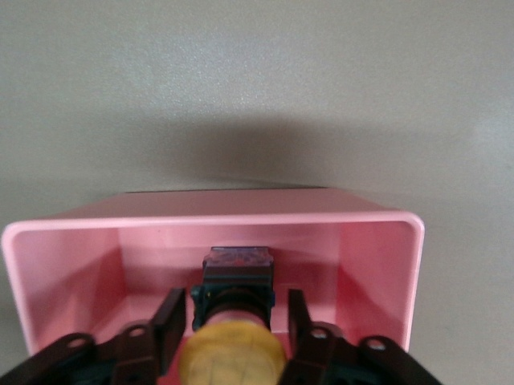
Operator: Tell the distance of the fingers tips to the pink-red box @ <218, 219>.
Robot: 73 millimeters
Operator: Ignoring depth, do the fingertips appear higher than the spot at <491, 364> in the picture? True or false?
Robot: True
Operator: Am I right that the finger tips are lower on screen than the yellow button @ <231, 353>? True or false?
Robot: False
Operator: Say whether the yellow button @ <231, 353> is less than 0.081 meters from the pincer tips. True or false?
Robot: True
